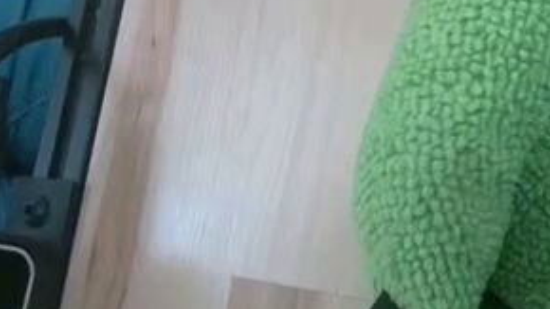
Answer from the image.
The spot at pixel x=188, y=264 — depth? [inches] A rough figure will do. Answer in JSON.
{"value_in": 6}
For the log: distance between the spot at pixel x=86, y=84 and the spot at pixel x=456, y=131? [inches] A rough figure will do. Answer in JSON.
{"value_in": 5}
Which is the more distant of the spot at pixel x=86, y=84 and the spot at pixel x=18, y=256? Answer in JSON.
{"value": "spot at pixel x=86, y=84"}
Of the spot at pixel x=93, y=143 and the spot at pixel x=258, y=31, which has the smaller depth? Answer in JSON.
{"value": "spot at pixel x=258, y=31"}
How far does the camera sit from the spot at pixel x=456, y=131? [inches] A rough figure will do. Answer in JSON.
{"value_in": 4}
